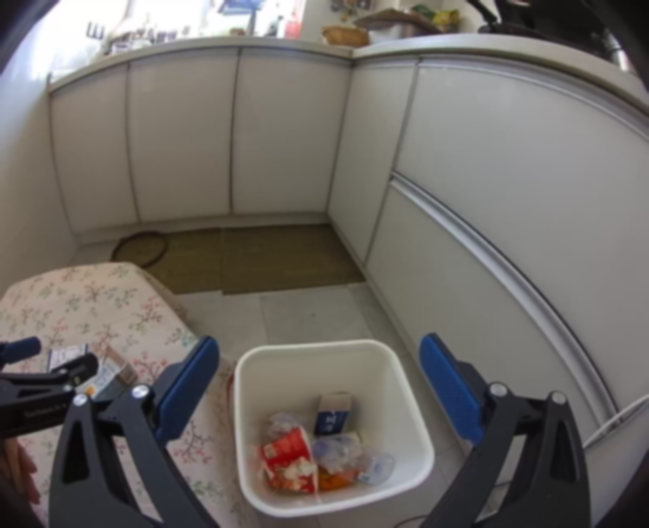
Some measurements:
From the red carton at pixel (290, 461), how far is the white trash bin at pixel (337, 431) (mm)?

Close to 118 millimetres.

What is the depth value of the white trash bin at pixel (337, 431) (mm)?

Roughly 427 millimetres.

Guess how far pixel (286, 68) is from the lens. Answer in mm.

641 millimetres from the camera.

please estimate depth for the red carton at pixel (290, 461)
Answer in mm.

351 millimetres or so.

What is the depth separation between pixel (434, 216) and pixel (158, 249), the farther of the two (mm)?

366 millimetres behind.

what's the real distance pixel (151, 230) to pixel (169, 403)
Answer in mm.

About 1073 millimetres, straight-line.

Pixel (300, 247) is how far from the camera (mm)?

Pixel (300, 247) sits about 973 millimetres away.

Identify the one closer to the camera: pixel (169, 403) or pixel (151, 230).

Pixel (169, 403), it seems.

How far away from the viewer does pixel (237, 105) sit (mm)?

Its depth is about 682 millimetres.

